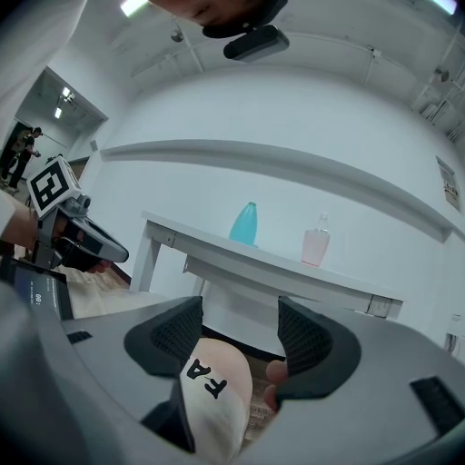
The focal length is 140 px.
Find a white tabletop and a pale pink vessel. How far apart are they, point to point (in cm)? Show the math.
White tabletop: pixel (196, 235), depth: about 32.2 cm
Pale pink vessel: pixel (317, 244), depth: about 36.3 cm
Offset in the image plane: about 32.8 cm
Depth offset = 36.3 - 32.2 = 4.1 cm
Total distance = sqrt(offset in the image plane^2 + depth offset^2) = sqrt(32.8^2 + 4.1^2) = 33.1 cm
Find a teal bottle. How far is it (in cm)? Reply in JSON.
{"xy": [245, 223], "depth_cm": 41.7}
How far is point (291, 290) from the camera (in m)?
0.290
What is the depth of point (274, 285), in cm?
29.8
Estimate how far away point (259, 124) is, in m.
0.922
